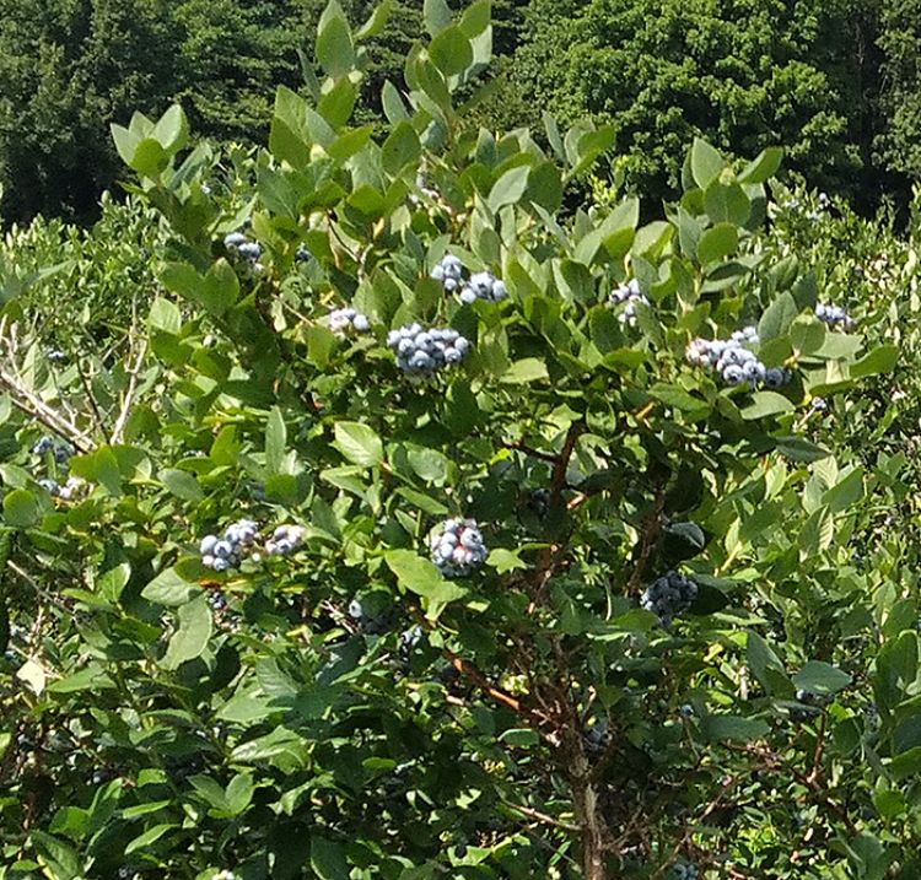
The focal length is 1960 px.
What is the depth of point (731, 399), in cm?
144.8
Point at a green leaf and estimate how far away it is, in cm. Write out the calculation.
Location: (423, 581)
Edge pixels: (388, 551), (451, 602)
Size in the image = sqrt((451 - 388)^2 + (602 - 551)^2) = 81 px
True size ≈ 5.8 cm
Distance = focal length * true size / size in the image = 1960 * 5.8 / 81 = 140.3 cm
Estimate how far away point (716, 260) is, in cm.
147.9
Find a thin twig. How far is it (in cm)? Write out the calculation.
Location: (543, 818)
Edge pixels: (502, 802), (581, 830)
Size in the image = sqrt((581 - 502)^2 + (830 - 802)^2) = 84 px
True size ≈ 7.2 cm
Distance = focal length * true size / size in the image = 1960 * 7.2 / 84 = 168.0 cm
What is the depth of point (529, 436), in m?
1.60
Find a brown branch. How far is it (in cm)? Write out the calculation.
Location: (647, 538)
Edge pixels: (629, 593), (663, 480)
Size in the image = sqrt((663 - 629)^2 + (593 - 480)^2) = 118 px
True size ≈ 9.6 cm
Distance = focal length * true size / size in the image = 1960 * 9.6 / 118 = 159.5 cm
